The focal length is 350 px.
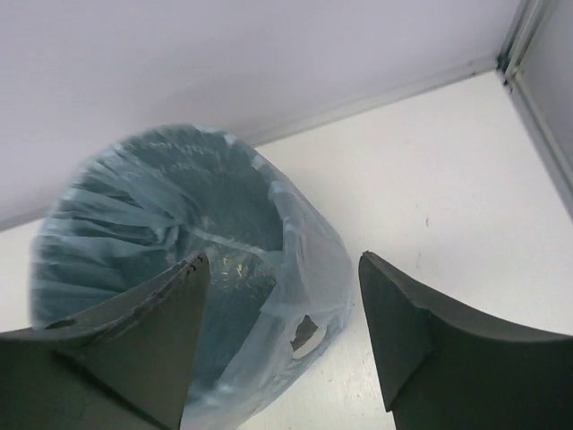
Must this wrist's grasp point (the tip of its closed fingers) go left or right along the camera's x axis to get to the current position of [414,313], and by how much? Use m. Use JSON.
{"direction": "right", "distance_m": 0.033}

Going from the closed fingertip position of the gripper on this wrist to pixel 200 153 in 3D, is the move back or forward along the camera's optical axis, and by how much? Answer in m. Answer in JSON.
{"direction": "forward", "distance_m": 0.178}

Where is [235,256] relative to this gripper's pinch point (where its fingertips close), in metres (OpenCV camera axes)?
(-0.065, 0.033, 0.298)

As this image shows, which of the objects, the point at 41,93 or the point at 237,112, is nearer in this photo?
the point at 41,93

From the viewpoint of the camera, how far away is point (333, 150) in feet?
1.83

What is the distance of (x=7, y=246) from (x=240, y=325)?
1.910ft

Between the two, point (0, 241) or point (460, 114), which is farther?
point (0, 241)

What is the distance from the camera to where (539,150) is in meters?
0.47

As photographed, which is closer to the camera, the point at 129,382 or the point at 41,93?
the point at 129,382

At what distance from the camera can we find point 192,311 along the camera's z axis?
12.1cm

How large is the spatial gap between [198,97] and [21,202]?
447mm

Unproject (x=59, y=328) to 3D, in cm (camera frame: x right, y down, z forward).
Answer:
(-4.6, 2.2, 6.9)

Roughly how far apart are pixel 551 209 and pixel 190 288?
50.0 cm

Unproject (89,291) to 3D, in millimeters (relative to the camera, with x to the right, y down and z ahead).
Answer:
(-190, 71, 330)

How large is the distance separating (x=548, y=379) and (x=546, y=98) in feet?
1.87

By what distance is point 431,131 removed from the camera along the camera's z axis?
0.52m

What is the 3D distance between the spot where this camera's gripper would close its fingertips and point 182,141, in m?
0.21

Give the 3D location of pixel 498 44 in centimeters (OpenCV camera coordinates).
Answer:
(31.2, -25.6, 51.0)

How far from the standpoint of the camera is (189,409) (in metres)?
0.22

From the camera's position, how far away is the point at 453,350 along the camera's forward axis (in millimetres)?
67

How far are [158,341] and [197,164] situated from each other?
0.905 ft

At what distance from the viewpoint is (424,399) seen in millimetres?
80

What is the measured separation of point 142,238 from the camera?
0.38 m

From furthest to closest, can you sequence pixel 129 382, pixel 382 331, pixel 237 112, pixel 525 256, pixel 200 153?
pixel 237 112 > pixel 525 256 > pixel 200 153 > pixel 382 331 > pixel 129 382

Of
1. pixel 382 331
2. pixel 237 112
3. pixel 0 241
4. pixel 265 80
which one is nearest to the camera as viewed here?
pixel 382 331

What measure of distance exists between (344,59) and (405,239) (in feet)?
0.87

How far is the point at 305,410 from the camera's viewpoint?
45.5 centimetres
